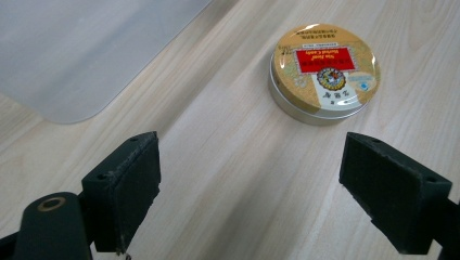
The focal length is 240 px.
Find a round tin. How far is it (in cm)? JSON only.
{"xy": [324, 70], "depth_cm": 14.9}
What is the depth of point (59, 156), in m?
0.145
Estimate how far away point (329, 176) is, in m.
0.148
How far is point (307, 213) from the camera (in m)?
0.139
